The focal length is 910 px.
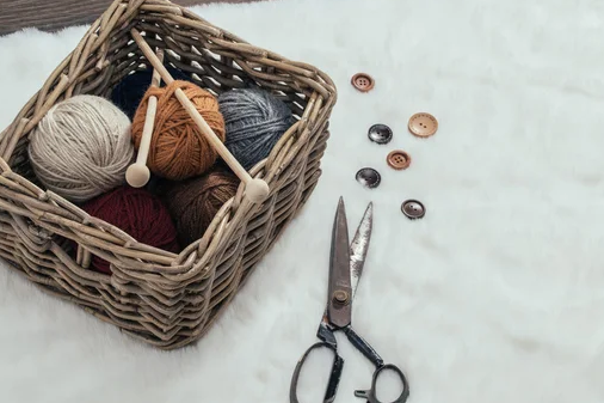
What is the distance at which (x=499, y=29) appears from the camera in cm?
138

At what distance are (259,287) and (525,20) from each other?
63cm

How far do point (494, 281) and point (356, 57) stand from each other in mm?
402

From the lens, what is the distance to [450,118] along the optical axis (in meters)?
1.26

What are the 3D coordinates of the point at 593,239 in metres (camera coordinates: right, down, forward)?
(0.37, 0.05, 1.15)

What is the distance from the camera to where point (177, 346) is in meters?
1.01

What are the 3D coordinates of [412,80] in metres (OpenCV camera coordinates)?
(0.16, -0.17, 1.30)

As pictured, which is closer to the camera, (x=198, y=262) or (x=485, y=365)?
(x=198, y=262)

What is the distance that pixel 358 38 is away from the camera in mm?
1337

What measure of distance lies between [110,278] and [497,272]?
47 centimetres

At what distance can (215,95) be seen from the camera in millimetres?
1127

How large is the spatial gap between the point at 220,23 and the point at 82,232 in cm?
55

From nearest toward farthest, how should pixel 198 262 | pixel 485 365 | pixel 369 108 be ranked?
pixel 198 262, pixel 485 365, pixel 369 108

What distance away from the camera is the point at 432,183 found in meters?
1.18

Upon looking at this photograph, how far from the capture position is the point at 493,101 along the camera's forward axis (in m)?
1.28

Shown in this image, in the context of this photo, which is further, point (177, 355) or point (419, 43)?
point (419, 43)

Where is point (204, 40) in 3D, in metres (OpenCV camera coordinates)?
(-0.12, -0.19, 1.09)

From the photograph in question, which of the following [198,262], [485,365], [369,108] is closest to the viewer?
[198,262]

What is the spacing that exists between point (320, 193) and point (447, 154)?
7.2 inches

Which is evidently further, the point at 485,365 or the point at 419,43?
the point at 419,43

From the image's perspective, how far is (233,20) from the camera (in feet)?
4.43

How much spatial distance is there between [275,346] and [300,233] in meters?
0.16

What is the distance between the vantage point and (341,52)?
4.34 ft
